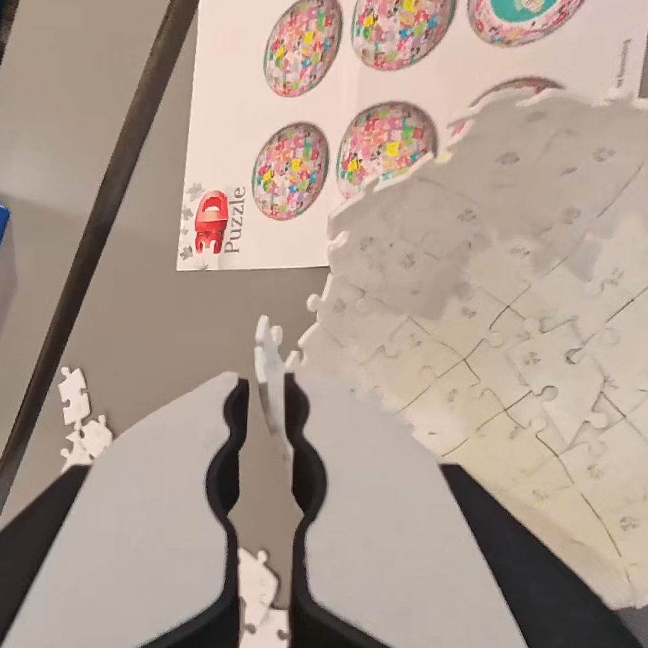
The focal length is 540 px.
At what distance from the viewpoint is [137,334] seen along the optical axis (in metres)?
0.314

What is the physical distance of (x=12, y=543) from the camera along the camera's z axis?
7.0 cm

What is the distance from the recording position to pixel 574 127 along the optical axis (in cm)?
14.8

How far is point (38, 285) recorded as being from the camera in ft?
1.199

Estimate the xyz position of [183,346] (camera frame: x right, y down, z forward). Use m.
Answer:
(-0.080, 0.016, 0.295)

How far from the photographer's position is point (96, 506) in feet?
0.257

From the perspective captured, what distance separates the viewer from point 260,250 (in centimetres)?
28.0

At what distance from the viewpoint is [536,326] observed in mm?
176

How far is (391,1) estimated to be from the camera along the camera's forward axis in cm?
26.0

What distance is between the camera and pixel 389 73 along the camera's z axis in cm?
25.8
